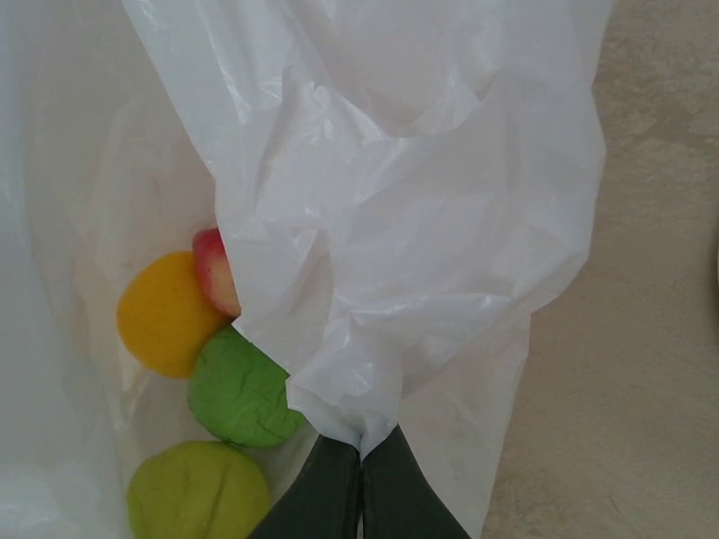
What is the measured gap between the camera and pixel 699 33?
0.30 meters

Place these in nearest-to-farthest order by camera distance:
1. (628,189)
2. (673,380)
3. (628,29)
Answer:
(673,380) → (628,189) → (628,29)

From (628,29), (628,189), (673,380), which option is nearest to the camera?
(673,380)

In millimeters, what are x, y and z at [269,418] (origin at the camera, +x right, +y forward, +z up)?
(-45, 227, -78)

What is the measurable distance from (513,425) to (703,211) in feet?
0.53

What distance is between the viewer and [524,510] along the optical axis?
0.702 ft

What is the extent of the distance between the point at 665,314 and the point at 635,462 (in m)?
0.08

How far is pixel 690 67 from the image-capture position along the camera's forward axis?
29.1 centimetres

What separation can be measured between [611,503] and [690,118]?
23.4 cm

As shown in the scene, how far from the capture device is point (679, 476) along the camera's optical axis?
20.1cm

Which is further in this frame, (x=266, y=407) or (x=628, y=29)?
(x=628, y=29)

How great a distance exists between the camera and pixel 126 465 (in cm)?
29.7

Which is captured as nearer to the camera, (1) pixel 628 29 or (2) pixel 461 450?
(2) pixel 461 450

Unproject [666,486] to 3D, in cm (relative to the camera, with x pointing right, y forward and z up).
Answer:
(14.2, 20.1, -10.1)

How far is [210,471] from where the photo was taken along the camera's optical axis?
0.22 metres

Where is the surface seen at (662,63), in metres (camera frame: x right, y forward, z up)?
(0.208, 0.299, 0.139)

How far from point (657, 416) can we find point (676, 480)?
1.10 inches

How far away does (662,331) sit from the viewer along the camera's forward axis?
0.750 ft

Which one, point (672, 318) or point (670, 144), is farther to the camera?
point (670, 144)

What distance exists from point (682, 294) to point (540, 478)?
12.3 cm

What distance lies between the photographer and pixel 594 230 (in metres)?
0.26

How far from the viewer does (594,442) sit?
217 millimetres

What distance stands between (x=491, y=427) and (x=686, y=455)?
87 millimetres
